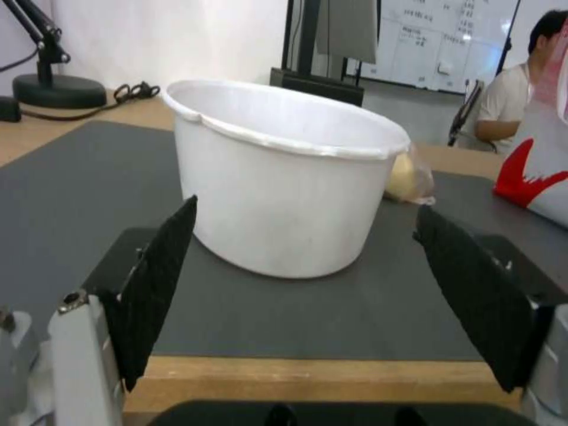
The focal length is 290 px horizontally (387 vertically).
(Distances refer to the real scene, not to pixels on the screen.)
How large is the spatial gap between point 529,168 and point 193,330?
1.808 ft

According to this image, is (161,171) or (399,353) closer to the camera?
(399,353)

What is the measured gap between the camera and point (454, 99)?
305.9 centimetres

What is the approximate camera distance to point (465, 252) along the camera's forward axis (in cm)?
9.3

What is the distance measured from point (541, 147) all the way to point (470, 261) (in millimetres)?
498

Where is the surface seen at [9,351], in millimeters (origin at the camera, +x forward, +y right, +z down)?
(65, -63, 24)

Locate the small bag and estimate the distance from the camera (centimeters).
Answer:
[408, 176], 38.8 centimeters

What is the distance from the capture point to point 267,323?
0.646 feet

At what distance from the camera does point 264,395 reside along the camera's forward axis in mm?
170

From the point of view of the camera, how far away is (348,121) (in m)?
0.34

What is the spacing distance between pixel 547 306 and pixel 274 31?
0.74m

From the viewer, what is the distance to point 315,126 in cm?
36.7

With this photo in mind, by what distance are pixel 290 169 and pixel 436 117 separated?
344.0cm

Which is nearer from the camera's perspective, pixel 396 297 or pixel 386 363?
pixel 386 363

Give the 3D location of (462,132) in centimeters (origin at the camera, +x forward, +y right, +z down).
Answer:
(210.2, 131.3, -44.1)

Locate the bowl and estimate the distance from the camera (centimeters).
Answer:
(284, 177), 18.9 centimeters

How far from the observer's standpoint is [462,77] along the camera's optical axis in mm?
2888

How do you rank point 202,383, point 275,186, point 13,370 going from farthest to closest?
1. point 275,186
2. point 202,383
3. point 13,370

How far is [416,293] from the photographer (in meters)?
0.24
